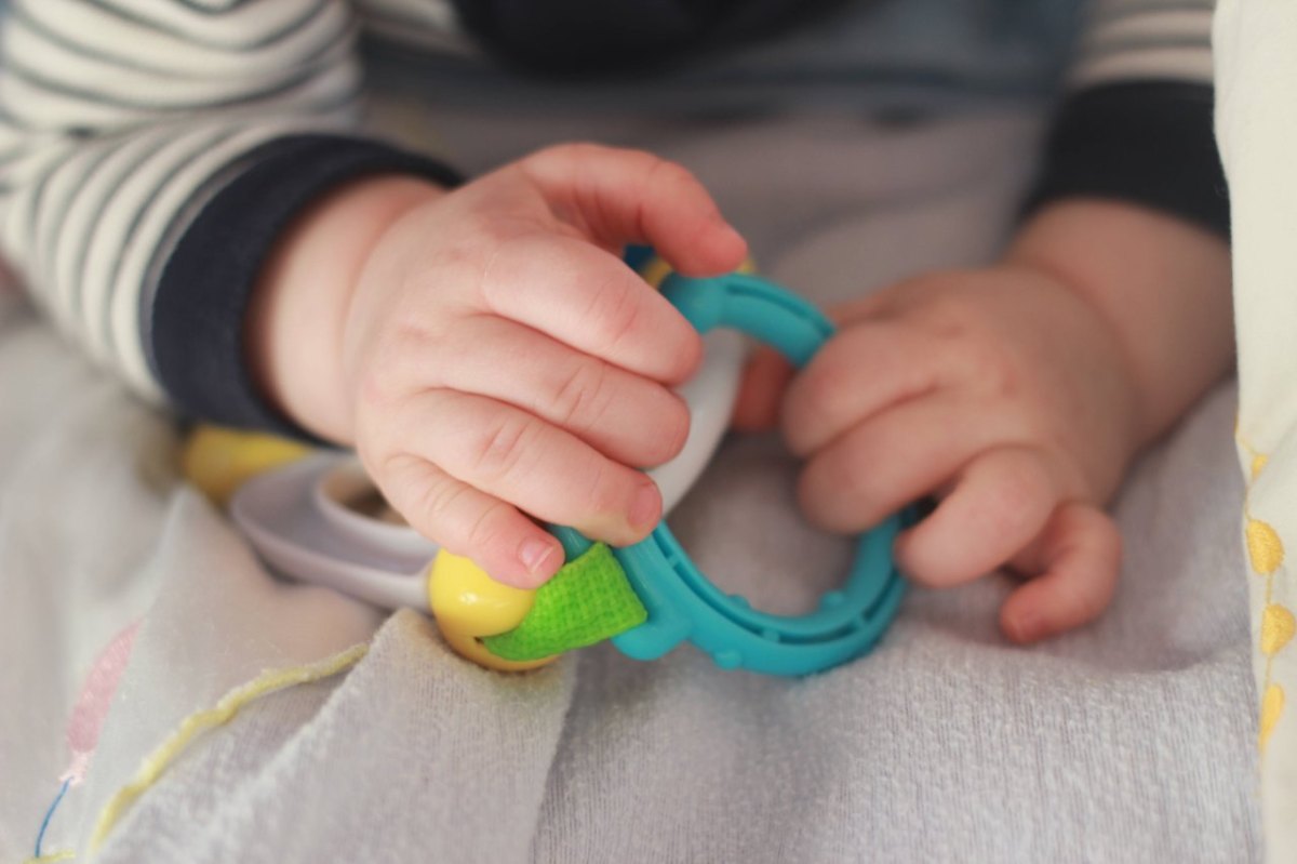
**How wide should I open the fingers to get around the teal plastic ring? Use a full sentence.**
The real-world width of the teal plastic ring is close to 6cm.

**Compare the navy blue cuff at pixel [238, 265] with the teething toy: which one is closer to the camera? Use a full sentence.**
Comparing the navy blue cuff at pixel [238, 265] and the teething toy, the smaller distance from the camera belongs to the teething toy.

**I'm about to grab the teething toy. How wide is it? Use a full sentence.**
The width of the teething toy is 6cm.

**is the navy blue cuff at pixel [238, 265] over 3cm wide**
yep

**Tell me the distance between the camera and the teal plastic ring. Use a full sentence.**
In this image, the depth of the teal plastic ring is roughly 25cm.

